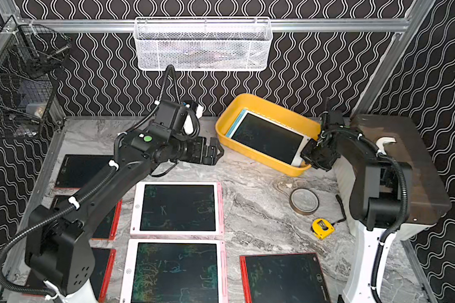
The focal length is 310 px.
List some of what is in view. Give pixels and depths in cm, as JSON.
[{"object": "white wire mesh basket", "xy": [165, 44], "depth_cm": 129.8}, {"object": "yellow tape measure", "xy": [321, 228], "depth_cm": 91.8}, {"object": "black wire mesh basket", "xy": [17, 93], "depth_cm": 91.8}]
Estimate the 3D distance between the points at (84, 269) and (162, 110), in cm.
33.0
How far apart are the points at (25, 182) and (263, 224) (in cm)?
78.2
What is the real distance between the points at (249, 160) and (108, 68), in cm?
59.6
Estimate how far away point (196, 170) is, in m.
1.076
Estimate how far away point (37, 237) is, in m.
0.464
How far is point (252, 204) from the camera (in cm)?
99.6
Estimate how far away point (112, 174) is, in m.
0.524
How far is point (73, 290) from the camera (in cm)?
48.6
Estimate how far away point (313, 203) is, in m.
0.996
